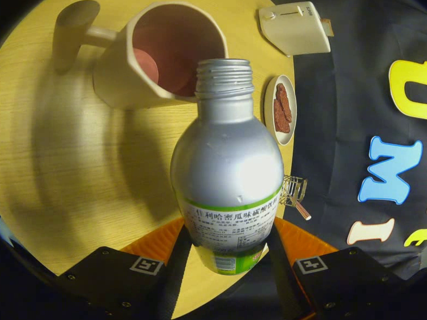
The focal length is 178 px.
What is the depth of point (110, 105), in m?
0.164
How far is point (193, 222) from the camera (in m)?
0.093
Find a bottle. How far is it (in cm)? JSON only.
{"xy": [227, 163], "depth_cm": 7.5}
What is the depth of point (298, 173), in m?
0.755
